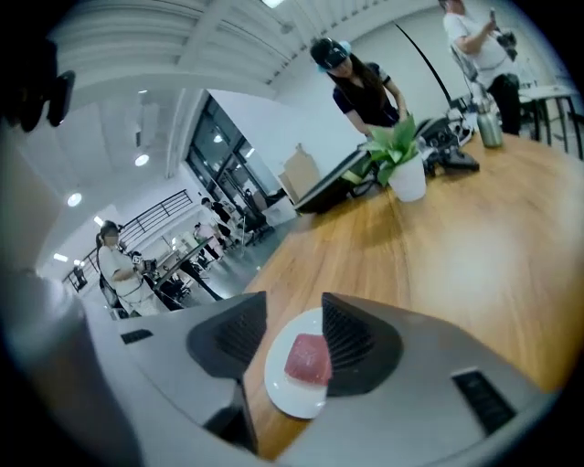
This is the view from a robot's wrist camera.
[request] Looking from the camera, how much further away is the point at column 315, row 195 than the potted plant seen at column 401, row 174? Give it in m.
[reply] 0.28 m
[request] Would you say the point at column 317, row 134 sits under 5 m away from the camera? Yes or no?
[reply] yes
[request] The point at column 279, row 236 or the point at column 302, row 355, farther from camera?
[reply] the point at column 279, row 236
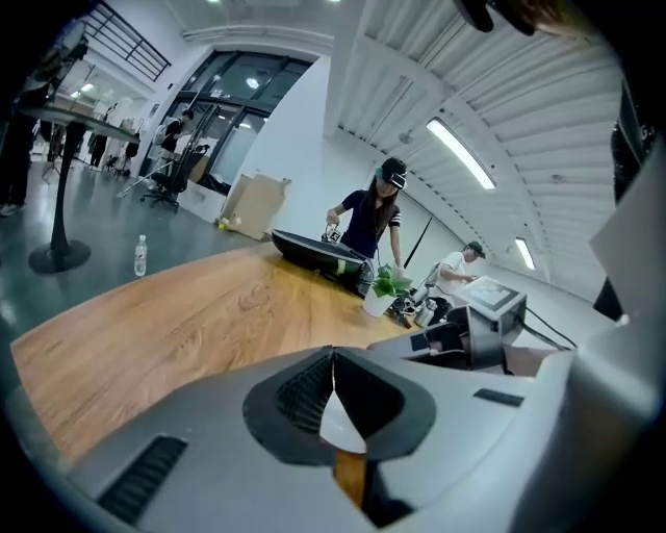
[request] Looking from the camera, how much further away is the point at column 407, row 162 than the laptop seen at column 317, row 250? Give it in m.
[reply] 1.98 m
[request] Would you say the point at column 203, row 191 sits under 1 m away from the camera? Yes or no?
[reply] no
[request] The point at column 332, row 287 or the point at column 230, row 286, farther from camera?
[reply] the point at column 332, row 287
